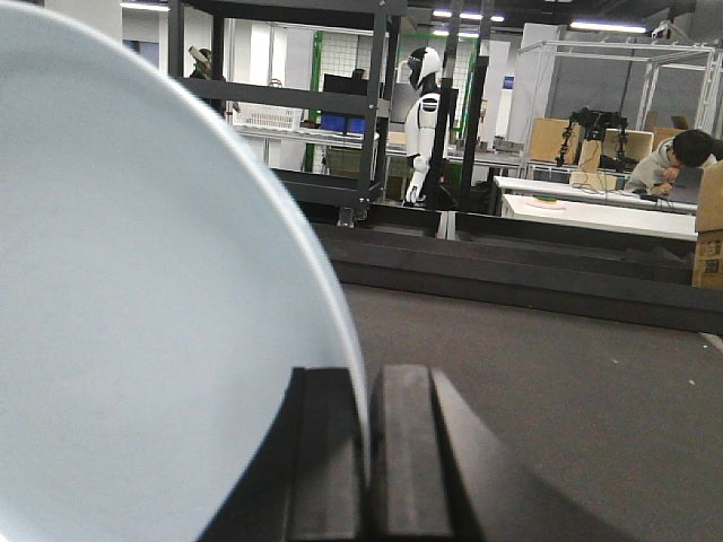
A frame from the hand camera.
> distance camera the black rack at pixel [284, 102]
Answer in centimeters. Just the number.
170.5
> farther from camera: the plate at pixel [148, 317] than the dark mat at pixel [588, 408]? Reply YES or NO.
NO
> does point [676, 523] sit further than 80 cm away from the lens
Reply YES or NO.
NO
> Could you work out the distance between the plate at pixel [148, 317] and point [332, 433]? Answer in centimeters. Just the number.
8.6
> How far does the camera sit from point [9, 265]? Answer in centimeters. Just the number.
15.2
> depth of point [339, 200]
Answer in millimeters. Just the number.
1715
